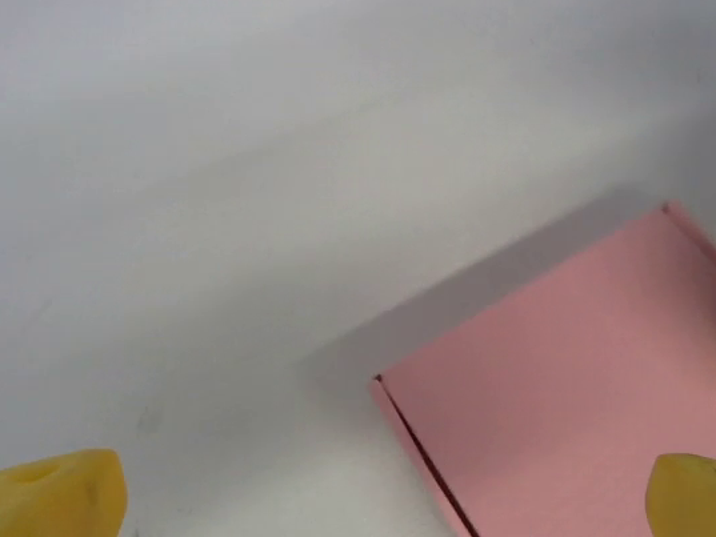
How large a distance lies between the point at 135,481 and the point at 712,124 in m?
0.339

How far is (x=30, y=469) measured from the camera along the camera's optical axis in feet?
0.274

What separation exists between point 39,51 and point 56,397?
20.7 cm

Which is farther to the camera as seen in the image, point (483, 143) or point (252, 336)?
point (483, 143)

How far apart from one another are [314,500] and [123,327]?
0.122 meters

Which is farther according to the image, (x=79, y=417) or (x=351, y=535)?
(x=79, y=417)

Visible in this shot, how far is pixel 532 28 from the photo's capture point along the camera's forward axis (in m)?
0.304

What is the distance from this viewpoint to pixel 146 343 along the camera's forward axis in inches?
9.80

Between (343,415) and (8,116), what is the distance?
0.251m

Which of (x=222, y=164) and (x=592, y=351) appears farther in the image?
(x=222, y=164)

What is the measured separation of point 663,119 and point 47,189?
1.090ft

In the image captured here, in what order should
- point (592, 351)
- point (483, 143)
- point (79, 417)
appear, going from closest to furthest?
point (592, 351) < point (79, 417) < point (483, 143)

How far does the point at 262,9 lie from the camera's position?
318mm

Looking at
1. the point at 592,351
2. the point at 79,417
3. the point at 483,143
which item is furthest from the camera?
the point at 483,143

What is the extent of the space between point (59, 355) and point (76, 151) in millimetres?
113

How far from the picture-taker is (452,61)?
11.73 inches

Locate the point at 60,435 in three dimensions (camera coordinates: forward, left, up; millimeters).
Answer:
(236, 134, -75)

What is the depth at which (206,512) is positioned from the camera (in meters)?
0.221

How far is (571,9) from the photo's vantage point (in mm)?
307

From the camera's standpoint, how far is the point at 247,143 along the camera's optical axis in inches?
11.23

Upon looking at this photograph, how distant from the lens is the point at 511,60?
29.7 cm

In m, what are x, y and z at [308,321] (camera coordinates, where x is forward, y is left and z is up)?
(0.249, 0.023, -0.025)

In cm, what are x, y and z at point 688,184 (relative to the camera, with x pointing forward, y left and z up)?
(26.4, -17.1, 4.4)
